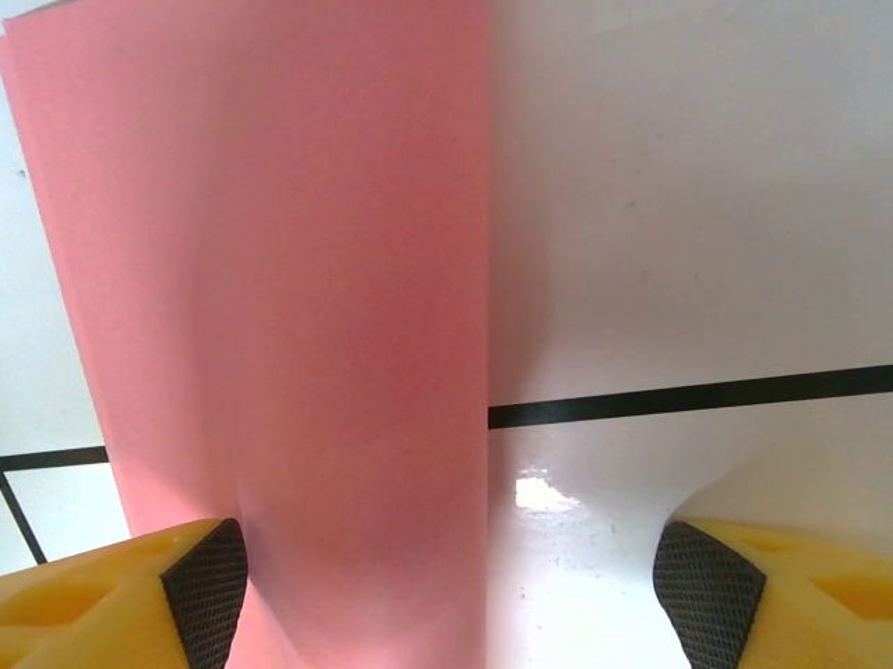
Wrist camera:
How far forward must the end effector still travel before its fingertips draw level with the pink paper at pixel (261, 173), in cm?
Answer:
approximately 1.7cm
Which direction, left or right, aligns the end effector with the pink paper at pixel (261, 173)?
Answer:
left
